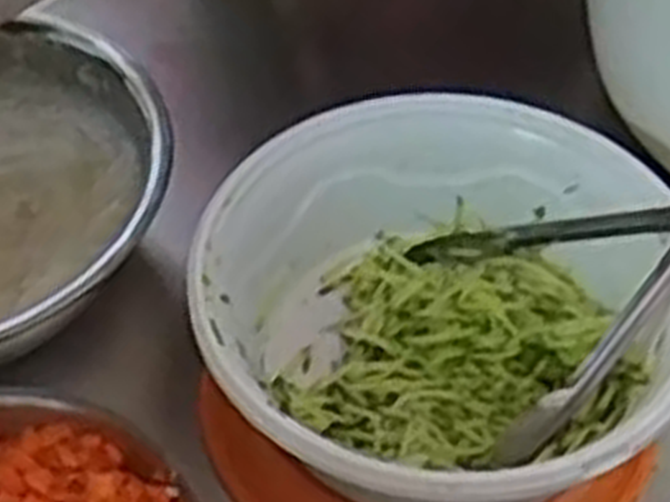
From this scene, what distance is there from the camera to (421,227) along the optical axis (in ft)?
2.363

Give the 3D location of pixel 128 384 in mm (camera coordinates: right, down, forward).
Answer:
(-123, 80, 730)

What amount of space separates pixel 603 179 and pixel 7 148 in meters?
0.350

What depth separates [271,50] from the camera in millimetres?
1023

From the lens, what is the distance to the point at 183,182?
0.992 meters

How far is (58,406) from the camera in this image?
1.810ft

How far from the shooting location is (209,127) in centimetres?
99.7

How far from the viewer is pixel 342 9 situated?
3.392 ft

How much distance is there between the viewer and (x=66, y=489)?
0.547 metres

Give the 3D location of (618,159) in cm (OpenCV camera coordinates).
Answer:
(14.7, -4.8, 65.2)

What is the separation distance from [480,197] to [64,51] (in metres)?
0.283

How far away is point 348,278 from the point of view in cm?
70.2

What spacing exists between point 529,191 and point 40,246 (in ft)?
0.903

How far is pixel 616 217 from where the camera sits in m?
0.639

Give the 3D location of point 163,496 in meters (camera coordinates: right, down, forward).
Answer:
(-0.073, 0.105, 0.523)

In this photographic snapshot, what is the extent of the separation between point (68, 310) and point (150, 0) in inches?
15.31
